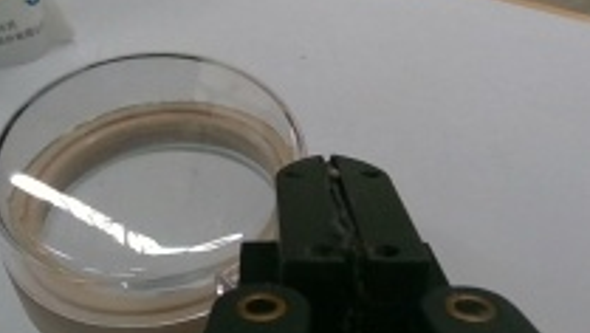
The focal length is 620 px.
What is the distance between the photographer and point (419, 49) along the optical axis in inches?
14.90

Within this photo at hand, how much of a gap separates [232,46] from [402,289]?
1.050 feet

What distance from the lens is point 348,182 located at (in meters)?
0.108

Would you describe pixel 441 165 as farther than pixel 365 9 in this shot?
No

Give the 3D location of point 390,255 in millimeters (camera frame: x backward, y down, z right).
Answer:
(-84, 12, 13)

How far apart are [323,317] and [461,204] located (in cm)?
21.4

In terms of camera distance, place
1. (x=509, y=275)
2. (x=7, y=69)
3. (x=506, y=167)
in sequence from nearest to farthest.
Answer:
(x=509, y=275) < (x=506, y=167) < (x=7, y=69)

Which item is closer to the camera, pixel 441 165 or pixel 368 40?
pixel 441 165

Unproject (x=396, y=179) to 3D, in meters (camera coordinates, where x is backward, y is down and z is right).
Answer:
(-0.295, 0.006, 0.048)

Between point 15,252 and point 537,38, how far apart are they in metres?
0.349

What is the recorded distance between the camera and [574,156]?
1.002ft

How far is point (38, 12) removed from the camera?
364 mm

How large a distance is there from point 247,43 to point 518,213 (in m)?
0.196

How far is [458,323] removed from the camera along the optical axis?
0.227 ft

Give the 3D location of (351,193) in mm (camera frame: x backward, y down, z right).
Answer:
(-101, 4, 9)

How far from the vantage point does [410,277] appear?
0.080m

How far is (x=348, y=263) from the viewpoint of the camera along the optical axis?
8.1 centimetres

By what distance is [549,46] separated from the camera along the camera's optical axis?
38.0cm

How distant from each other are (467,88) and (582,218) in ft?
0.340

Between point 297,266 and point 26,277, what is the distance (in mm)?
75

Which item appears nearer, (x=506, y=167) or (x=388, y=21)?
(x=506, y=167)

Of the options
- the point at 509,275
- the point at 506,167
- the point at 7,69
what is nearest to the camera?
the point at 509,275

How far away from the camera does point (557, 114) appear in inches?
13.01
